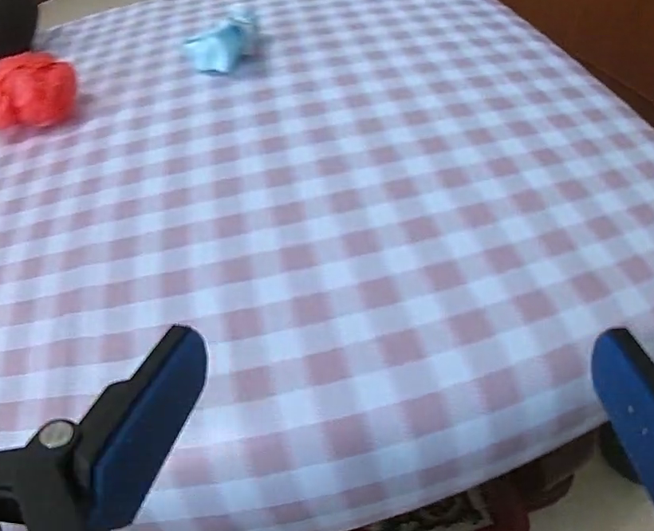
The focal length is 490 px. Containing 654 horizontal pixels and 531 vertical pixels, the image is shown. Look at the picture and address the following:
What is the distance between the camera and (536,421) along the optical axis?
0.171 meters

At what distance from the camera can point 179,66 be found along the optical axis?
35.4 cm

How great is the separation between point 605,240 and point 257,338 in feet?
0.545

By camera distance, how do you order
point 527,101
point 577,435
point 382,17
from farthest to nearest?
1. point 382,17
2. point 527,101
3. point 577,435

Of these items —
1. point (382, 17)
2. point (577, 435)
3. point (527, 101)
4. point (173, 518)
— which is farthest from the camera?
point (382, 17)

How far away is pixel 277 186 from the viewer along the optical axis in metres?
0.252

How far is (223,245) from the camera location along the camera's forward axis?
9.00 inches

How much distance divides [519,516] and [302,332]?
1.296 ft

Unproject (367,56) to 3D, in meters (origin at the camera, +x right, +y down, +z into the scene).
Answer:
(0.028, -0.154, 0.336)

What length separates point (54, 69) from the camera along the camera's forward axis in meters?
0.306

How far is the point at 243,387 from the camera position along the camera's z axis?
0.182 metres

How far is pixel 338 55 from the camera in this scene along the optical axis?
0.341 metres

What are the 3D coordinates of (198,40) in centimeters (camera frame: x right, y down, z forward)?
(-9.9, -16.1, 32.3)

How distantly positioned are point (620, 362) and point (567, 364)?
90 mm

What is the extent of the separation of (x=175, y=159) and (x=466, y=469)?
0.737ft

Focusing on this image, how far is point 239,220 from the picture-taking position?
23.9cm

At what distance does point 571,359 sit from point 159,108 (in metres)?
0.296

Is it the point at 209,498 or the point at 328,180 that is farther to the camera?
the point at 328,180

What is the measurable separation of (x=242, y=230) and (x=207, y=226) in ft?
0.062

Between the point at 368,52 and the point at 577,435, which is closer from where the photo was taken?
the point at 577,435

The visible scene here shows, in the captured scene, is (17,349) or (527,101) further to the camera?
(527,101)

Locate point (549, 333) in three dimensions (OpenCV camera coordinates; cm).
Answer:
(8.8, 3.0, 18.0)

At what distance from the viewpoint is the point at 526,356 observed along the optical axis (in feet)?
0.576
